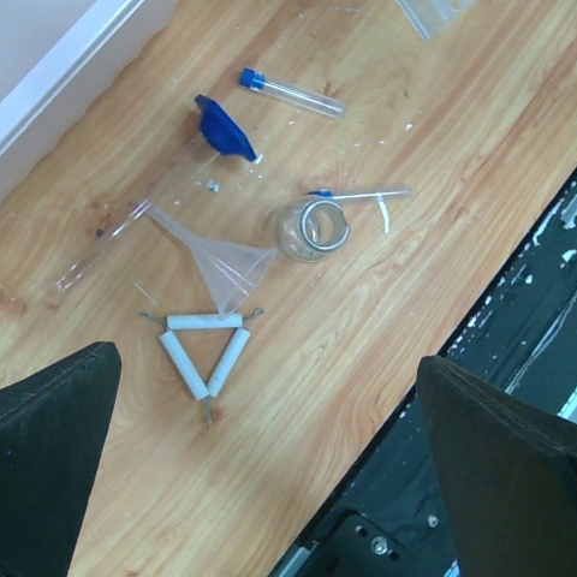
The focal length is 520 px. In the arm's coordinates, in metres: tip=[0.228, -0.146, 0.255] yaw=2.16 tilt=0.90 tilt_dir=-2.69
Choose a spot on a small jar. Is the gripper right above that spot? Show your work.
Small jar: pixel (309, 228)
Going straight down, the gripper lands at: (213, 321)
Error right in the image: about 0.055 m
Error up in the image: about 0.062 m
Image right, in the arm's axes = (cos(yaw), sin(yaw)) = (cos(2.16), sin(2.16)) = (-0.556, 0.831)
Image up, in the arm's axes = (-sin(yaw), cos(yaw)) = (-0.831, -0.556)
Move = error right * image right + error up * image up = 0.055 * (-0.556, 0.831) + 0.062 * (-0.831, -0.556) = (-0.082, 0.011) m
Target = tip + move = (0.228, -0.146) + (-0.082, 0.011) = (0.146, -0.135) m
Length of the move = sqrt((-0.082)^2 + 0.011^2) = 0.083 m
Lined up (within 0.02 m)? 0.083 >= 0.02, so no
